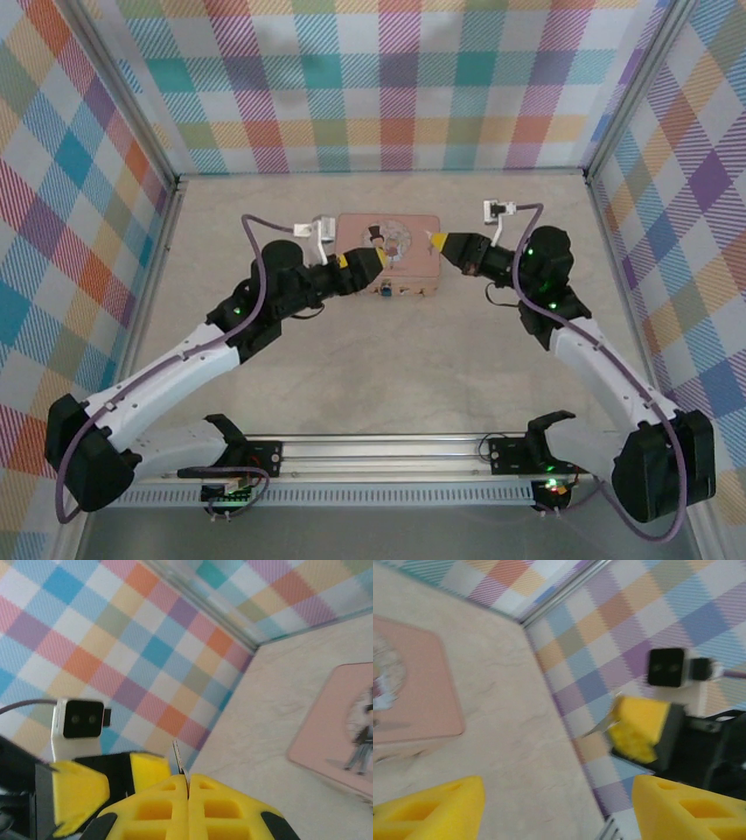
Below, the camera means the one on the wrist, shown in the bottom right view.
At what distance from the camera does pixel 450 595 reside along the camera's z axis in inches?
22.76

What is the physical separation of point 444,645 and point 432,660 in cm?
17.1

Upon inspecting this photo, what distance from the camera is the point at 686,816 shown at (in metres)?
0.060

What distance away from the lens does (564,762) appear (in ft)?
2.131

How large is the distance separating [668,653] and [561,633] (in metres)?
0.622

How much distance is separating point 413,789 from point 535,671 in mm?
508

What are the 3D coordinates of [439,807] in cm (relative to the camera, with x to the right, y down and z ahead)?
(-3.4, 3.1, 6.6)

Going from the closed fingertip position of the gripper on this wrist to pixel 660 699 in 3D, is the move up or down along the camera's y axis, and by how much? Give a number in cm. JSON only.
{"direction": "up", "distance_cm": 3.6}

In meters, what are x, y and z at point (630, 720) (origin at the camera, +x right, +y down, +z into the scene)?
(0.055, 0.014, 0.170)

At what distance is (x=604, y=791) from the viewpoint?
741 mm

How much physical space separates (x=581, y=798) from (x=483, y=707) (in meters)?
0.369

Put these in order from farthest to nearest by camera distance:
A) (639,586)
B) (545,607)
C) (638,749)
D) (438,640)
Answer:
(545,607), (639,586), (438,640), (638,749)

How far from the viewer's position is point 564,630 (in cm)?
81.1

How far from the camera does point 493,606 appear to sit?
0.733 meters

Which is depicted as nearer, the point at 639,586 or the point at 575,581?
the point at 639,586

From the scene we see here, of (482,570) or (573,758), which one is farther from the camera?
(573,758)

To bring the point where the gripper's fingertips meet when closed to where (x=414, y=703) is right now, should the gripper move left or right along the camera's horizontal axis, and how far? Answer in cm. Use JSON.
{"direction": "left", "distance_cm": 17.9}

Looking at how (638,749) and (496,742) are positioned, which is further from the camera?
(496,742)

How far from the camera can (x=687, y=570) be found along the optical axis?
62.1 centimetres

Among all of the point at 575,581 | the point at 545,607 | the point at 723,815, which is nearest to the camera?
the point at 723,815

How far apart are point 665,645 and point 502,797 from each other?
1.904 ft

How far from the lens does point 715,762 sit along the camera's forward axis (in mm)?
188

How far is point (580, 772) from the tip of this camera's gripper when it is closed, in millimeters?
632

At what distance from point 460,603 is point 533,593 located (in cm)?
26.3

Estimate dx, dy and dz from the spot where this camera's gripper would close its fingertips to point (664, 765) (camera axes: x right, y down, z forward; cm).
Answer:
(8.7, 1.8, 9.2)

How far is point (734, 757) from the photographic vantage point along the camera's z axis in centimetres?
24.3

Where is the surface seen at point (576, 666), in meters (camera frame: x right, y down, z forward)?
(0.071, -0.120, 0.790)
